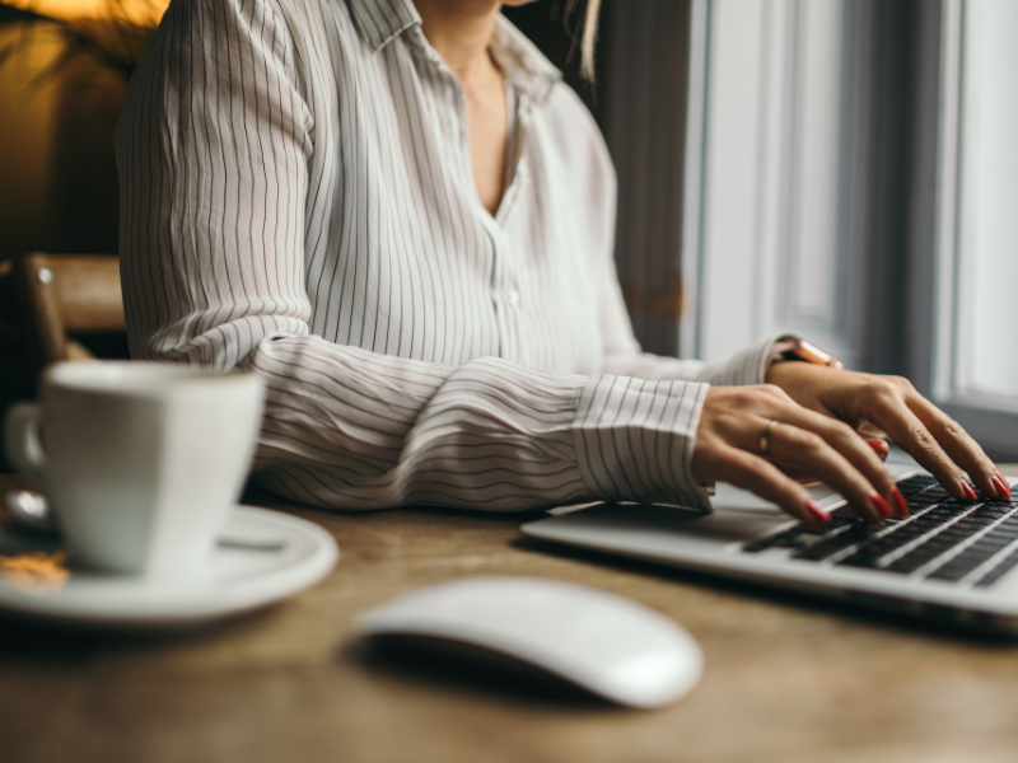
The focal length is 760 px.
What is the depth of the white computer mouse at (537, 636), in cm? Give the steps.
Edge pixels: (380, 605), (692, 690)
Physical span ≈ 11.3 cm
Span in pixels = √((692 - 380)² + (690 - 605)²) = 323 px
Distance = focal length · physical span / span in pixels = 760 · 11.3 / 323 = 26.6 cm
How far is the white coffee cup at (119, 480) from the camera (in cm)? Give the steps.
Edge pixels: (4, 441), (257, 441)
Physical span ≈ 9.8 cm
Span in pixels = 257 - 4 = 253 px
Distance = focal length · physical span / span in pixels = 760 · 9.8 / 253 = 29.4 cm
